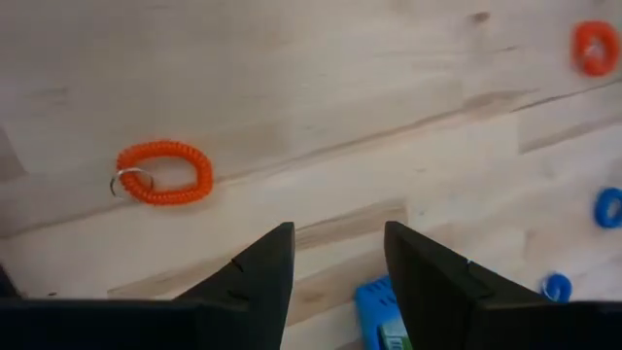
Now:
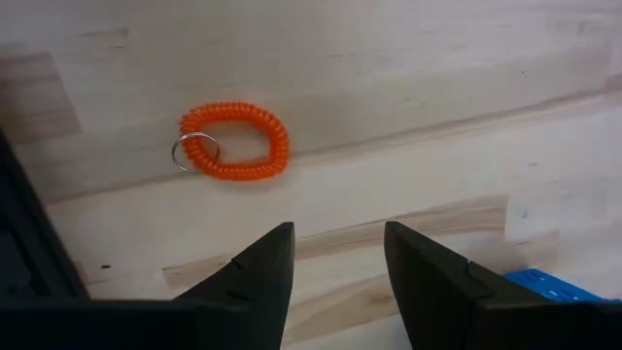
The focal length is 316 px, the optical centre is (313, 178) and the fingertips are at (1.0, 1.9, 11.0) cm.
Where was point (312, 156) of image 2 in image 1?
[231, 180]
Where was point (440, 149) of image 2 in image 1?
[343, 164]
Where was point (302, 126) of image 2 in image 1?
[222, 156]
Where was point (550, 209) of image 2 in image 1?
[441, 206]
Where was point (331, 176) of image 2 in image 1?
[252, 194]
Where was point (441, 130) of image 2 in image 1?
[340, 149]
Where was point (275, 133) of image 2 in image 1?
[199, 163]
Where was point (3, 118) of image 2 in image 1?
out of view
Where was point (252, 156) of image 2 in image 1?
[181, 183]
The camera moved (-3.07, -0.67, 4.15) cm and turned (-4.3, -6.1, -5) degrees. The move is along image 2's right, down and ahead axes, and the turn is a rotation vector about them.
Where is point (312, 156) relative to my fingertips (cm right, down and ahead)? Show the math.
Same point in image 1: (231, 180)
Lens distortion: small
With the camera's turn undone = (231, 180) rotated by (4.3, 6.1, 5) degrees = (267, 151)
Disparity in x = 267 − 312 = -45 px
Pixels from centre = 267 − 313 = -46 px
Depth = (focal length × move right − pixels from centre × move ahead) / disparity = (316 × (-3.07) − (-46) × 4.15) / (-45) = (-970.12 − (-190.9)) / (-45) = -779.22 / (-45) = 17.3 cm
Right of the camera = (x − centre x) × depth / focal length = (312 − 313) × 17.3 / 316 = -0.1 cm
Down from the camera = (y − centre y) × depth / focal length = (156 − 178) × 17.3 / 316 = -1.2 cm
From the fingertips = (right, down, depth) − fingertips = (-0.1, -1.2, 17.3) − (1.0, 1.9, 11.0) = (-1.1, -3.1, 6.3) cm
Would closing now pinch that exact spot? no
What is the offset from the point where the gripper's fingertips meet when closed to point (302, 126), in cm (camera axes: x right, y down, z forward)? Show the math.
Same point in image 1: (222, 156)
Lens distortion: small
With the camera's turn undone = (222, 156) rotated by (4.3, 6.1, 5) degrees = (260, 127)
Disparity in x = 260 − 302 = -42 px
Pixels from centre = 260 − 313 = -53 px
Depth = (focal length × move right − pixels from centre × move ahead) / disparity = (316 × (-3.07) − (-53) × 4.15) / (-42) = (-970.12 − (-219.95)) / (-42) = -750.17 / (-42) = 17.9 cm
Right of the camera = (x − centre x) × depth / focal length = (302 − 313) × 17.9 / 316 = -0.6 cm
Down from the camera = (y − centre y) × depth / focal length = (126 − 178) × 17.9 / 316 = -2.9 cm
From the fingertips = (right, down, depth) − fingertips = (-0.6, -2.9, 17.9) − (1.0, 1.9, 11.0) = (-1.6, -4.8, 6.9) cm
Would closing now pinch that exact spot? no
